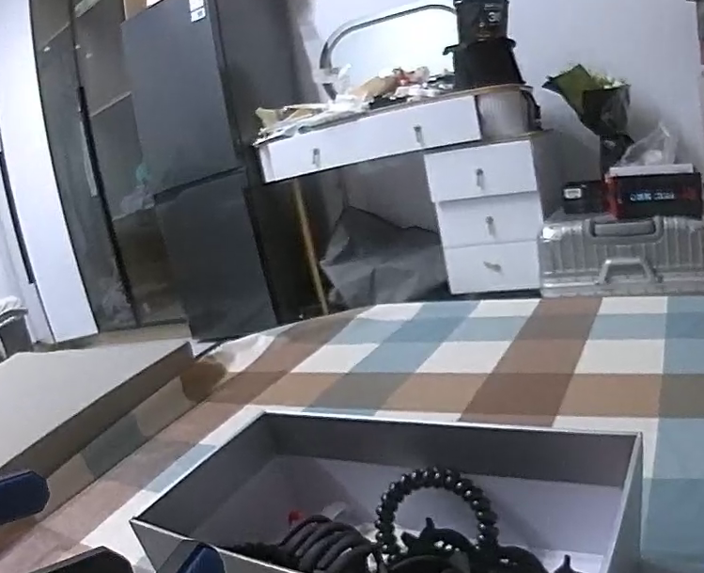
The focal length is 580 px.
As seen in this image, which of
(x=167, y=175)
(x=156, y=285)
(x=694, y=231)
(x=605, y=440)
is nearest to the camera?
(x=605, y=440)

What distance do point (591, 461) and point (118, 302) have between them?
290.1 cm

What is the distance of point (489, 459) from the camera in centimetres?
22.3

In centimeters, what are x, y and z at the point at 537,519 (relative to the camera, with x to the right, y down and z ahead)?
(7.6, 9.7, 21.8)

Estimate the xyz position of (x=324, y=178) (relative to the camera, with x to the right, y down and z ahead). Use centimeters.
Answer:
(-12.5, -46.2, 246.0)

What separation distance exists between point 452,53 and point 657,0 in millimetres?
765

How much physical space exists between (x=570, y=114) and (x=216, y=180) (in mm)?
1300

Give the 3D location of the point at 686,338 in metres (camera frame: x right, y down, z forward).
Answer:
(0.258, 0.034, 0.395)

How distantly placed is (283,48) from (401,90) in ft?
2.546

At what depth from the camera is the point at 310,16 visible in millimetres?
2313

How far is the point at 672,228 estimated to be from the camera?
1.245 m

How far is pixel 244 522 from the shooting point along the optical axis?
26.3cm

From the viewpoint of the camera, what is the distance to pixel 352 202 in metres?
2.450

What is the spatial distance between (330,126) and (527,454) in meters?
1.793

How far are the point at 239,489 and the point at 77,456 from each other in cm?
22.0

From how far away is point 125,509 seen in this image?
1.141ft

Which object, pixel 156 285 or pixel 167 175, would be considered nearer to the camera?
pixel 167 175

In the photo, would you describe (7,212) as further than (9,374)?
Yes

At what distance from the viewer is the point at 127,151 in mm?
2462

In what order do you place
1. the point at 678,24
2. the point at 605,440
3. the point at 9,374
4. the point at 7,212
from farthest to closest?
1. the point at 7,212
2. the point at 678,24
3. the point at 9,374
4. the point at 605,440

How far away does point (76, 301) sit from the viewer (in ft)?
9.612

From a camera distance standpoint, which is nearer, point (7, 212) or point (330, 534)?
point (330, 534)

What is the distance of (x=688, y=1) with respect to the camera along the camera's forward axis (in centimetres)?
158.6
